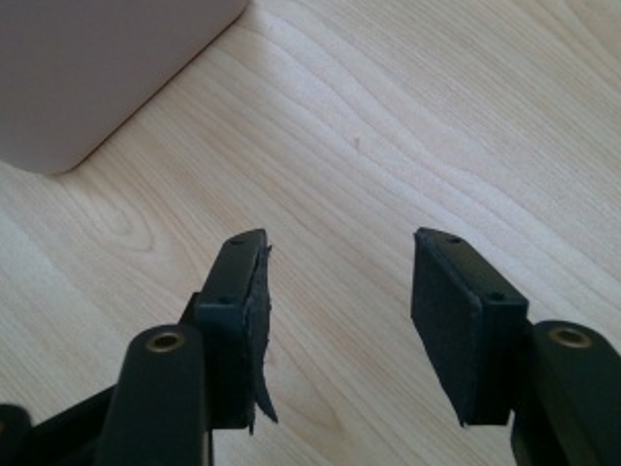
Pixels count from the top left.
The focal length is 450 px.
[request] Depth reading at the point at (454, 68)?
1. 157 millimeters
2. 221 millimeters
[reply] 2. 221 millimeters
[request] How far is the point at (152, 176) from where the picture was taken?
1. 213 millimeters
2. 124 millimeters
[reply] 1. 213 millimeters
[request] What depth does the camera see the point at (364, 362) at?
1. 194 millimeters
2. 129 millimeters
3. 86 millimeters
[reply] 1. 194 millimeters
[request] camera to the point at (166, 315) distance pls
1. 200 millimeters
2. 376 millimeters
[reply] 1. 200 millimeters
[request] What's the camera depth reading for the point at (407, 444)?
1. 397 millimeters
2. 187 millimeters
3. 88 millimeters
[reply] 2. 187 millimeters
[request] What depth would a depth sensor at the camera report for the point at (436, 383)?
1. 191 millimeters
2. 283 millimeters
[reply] 1. 191 millimeters
